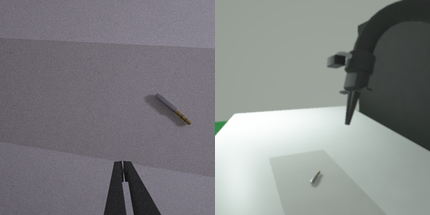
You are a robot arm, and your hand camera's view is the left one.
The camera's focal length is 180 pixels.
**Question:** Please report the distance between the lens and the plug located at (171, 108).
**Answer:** About 28.4 centimeters.

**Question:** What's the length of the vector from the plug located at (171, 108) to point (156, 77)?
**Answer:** About 5.8 centimeters.

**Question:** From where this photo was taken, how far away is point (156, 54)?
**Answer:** About 31.2 centimeters.

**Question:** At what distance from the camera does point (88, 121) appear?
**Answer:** About 31.3 centimeters.

